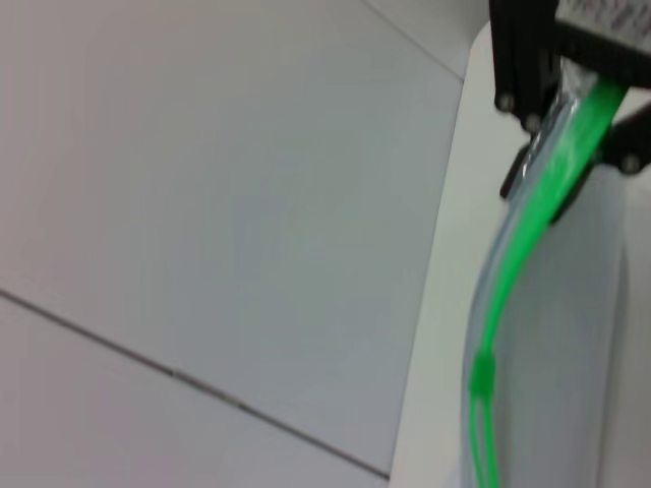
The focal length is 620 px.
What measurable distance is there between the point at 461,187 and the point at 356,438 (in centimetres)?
18.6

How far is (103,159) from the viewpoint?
0.339m

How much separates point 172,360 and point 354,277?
0.130 m

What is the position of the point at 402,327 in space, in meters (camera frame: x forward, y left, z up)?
(0.411, -0.055, -0.054)

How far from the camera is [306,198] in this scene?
0.398 metres

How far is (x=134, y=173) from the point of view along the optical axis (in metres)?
0.345

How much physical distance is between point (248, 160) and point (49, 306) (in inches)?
5.66

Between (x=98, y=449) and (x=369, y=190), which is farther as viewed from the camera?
(x=369, y=190)

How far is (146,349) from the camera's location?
1.070ft

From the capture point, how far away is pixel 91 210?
0.329 m

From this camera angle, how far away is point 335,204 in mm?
409

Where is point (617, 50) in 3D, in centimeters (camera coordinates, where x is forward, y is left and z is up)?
(9.1, -4.3, 2.9)

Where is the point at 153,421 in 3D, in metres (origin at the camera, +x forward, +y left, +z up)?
(0.319, 0.085, -0.090)

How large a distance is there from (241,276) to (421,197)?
6.14 inches

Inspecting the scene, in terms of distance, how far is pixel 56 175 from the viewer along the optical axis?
32.4 centimetres

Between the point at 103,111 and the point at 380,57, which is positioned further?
the point at 380,57

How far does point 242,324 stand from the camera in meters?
0.356

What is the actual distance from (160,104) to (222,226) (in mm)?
80

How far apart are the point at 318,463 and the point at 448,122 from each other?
273 mm

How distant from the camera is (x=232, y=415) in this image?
1.118ft
